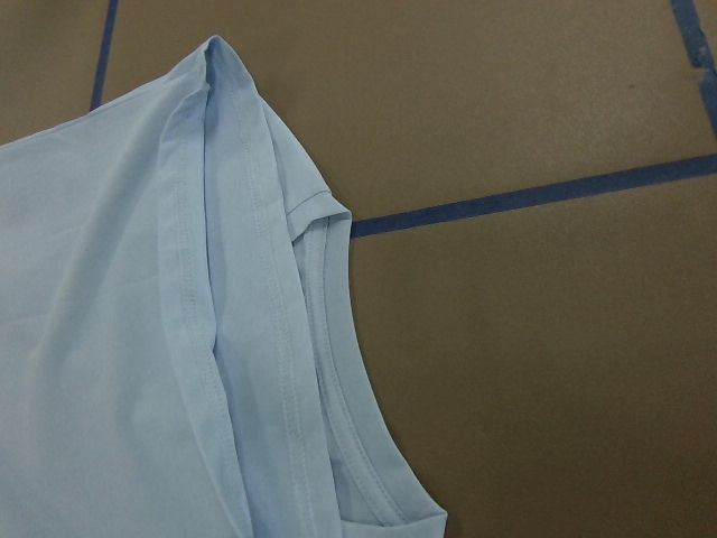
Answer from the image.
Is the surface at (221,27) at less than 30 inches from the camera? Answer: Yes.
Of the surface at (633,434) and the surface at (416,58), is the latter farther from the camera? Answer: Yes.
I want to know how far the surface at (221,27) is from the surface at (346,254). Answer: 8.8 inches.
